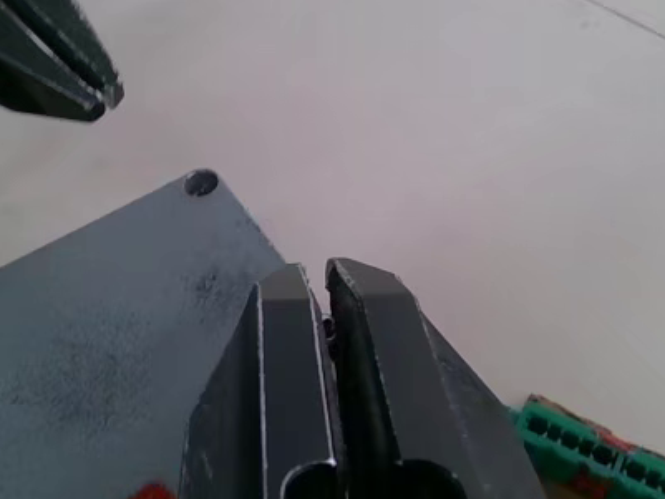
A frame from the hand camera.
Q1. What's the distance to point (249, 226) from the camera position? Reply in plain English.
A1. Looks like 5.3 inches.

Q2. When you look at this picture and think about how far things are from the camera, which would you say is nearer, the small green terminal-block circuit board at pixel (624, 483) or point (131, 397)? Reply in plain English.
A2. Closer: point (131, 397)

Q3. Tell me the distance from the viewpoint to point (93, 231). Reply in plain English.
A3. Around 5.4 inches.

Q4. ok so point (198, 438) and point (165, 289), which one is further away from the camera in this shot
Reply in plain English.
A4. The farther one is point (165, 289).

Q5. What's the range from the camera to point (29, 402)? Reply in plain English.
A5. Somewhere near 4.5 inches.

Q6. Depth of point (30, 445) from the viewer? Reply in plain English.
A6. I'd estimate 4.3 inches.

